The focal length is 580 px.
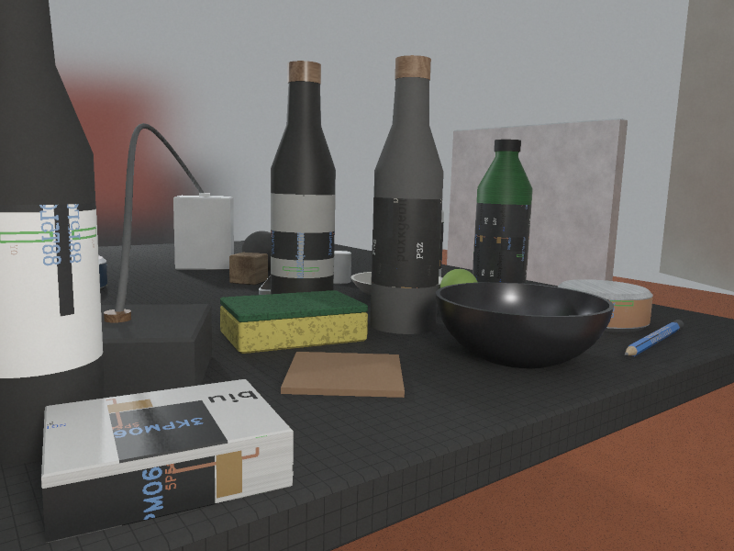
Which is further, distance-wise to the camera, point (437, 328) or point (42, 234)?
point (437, 328)

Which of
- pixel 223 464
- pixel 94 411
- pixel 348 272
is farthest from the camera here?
pixel 348 272

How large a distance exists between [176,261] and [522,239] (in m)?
0.460

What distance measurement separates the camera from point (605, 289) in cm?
54.1

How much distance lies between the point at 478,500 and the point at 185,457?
133.9cm

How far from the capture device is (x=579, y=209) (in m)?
1.984

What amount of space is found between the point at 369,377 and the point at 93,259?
0.589 feet

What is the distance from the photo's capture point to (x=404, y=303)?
49.5 cm

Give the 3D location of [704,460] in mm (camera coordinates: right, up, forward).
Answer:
(967, -530, 1671)

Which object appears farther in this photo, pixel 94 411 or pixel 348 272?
pixel 348 272

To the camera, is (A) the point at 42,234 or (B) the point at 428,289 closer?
(A) the point at 42,234

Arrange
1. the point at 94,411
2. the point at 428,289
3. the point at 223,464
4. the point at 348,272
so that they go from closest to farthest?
1. the point at 223,464
2. the point at 94,411
3. the point at 428,289
4. the point at 348,272

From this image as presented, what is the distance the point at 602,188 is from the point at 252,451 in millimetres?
1897

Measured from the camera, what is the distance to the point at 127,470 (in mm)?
214

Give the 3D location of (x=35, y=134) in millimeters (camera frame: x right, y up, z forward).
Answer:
(-140, 59, 245)

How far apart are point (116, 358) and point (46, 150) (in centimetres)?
12.4

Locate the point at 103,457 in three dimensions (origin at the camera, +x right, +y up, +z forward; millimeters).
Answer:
(-97, -67, 214)

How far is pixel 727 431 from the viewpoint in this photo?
1.879 meters

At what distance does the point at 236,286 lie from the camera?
2.270 feet

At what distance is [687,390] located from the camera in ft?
1.426

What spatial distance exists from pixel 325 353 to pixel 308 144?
0.197 metres

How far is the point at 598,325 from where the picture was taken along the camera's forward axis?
0.389 meters

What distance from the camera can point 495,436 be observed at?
1.006ft
